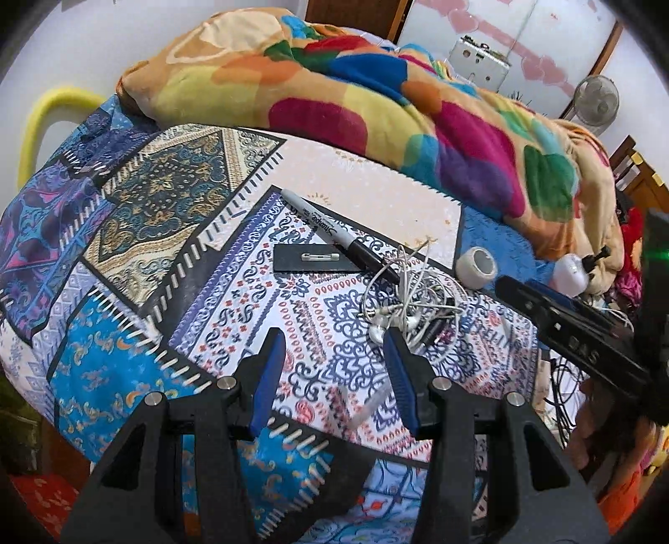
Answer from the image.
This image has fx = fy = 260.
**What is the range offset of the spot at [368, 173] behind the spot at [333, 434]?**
0.119 m.

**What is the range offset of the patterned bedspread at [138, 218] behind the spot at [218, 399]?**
0.132 m.

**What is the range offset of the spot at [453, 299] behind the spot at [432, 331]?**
0.034 m.

